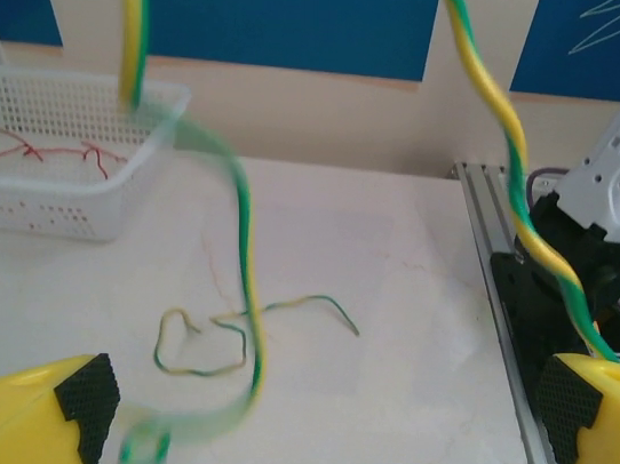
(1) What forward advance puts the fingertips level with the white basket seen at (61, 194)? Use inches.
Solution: The white basket seen at (61, 194): 12.7 inches.
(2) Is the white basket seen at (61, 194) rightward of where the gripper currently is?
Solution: No
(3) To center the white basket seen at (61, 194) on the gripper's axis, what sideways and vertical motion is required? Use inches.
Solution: Shift 10.0 inches to the left and 4.0 inches down.
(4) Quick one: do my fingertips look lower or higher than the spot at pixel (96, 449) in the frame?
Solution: The fingertips are higher in the frame.
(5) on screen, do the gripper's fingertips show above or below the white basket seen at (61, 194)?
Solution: In the picture, the gripper's fingertips are below the white basket seen at (61, 194).
